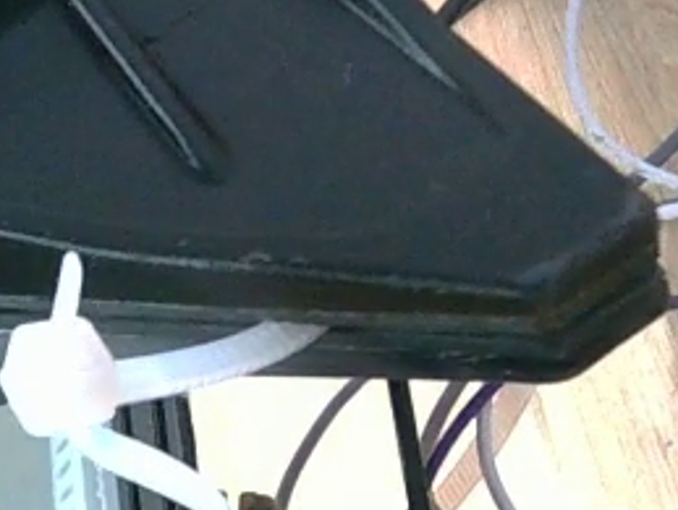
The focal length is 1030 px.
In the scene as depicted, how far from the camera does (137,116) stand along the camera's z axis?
0.335ft

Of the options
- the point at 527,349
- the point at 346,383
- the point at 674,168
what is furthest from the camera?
the point at 346,383

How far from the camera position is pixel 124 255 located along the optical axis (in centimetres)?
9.1

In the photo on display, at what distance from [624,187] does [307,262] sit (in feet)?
0.082

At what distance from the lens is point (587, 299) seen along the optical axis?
0.270 ft

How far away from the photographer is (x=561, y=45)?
0.207 metres

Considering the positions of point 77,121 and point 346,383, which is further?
point 346,383

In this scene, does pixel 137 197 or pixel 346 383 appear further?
pixel 346 383

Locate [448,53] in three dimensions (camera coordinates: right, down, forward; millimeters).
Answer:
(9, -17, 93)

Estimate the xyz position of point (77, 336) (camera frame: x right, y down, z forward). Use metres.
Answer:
(-0.024, 0.008, 0.095)

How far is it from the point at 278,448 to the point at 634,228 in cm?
21.1

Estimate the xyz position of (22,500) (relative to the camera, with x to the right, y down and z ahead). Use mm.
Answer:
(-151, 117, 472)

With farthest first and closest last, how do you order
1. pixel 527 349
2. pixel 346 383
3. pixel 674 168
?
pixel 346 383 > pixel 674 168 > pixel 527 349

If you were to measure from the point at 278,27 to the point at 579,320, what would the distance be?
1.66 inches

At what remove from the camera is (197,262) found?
0.293 ft

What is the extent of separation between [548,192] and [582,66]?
127 mm

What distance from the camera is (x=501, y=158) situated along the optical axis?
85 millimetres

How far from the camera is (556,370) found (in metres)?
0.088

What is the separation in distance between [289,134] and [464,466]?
0.437 ft

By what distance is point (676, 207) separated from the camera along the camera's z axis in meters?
0.176

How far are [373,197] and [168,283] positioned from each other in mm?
20

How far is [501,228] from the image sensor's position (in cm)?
8.1

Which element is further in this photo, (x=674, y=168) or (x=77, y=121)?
(x=674, y=168)
